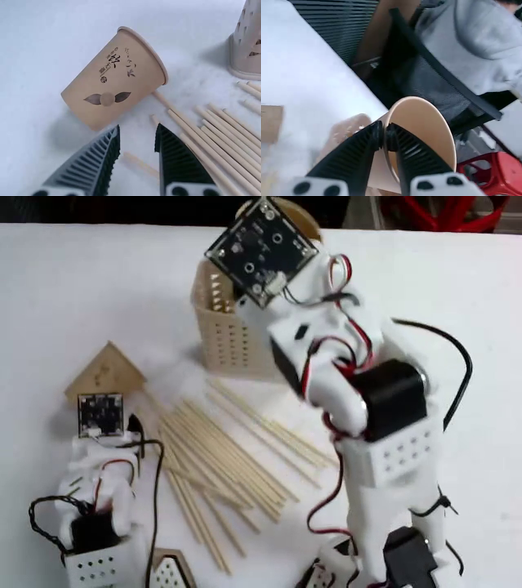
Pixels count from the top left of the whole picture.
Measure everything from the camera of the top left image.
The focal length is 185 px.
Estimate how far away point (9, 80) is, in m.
0.224
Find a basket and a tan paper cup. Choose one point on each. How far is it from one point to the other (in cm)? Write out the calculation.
Basket: at (246, 45), depth ~ 15.3 cm
Tan paper cup: at (114, 78), depth ~ 14.1 cm
Gap in the image plane ~ 11.2 cm
Depth gap = 15.3 - 14.1 = 1.2 cm
Total distance = sqrt(gap in the image plane**2 + depth gap**2) = sqrt(11.2**2 + 1.2**2) = 11.3 cm
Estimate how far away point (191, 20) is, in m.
0.225
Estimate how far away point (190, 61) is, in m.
0.199
